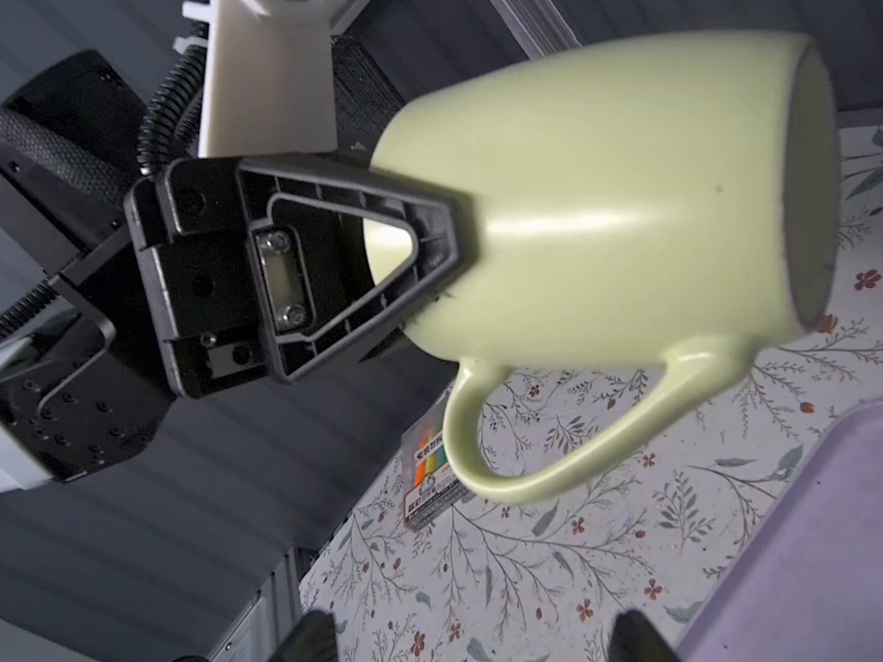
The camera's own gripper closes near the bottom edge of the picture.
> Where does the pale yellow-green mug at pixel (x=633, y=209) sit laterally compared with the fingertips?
33mm right
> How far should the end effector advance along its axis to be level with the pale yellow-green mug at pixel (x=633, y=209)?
roughly 42mm
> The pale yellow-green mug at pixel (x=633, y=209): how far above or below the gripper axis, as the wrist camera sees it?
60mm up
